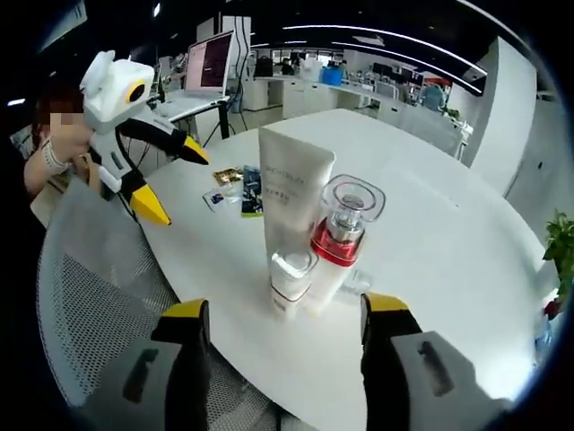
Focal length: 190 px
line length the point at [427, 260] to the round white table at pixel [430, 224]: 0.107 meters.
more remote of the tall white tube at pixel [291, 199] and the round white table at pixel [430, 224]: The round white table.
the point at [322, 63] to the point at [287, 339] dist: 3.100 meters.
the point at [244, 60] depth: 2.606 meters.
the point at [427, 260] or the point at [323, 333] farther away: The point at [427, 260].
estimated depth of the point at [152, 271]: 0.230 meters.
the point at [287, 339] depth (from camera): 0.183 meters.
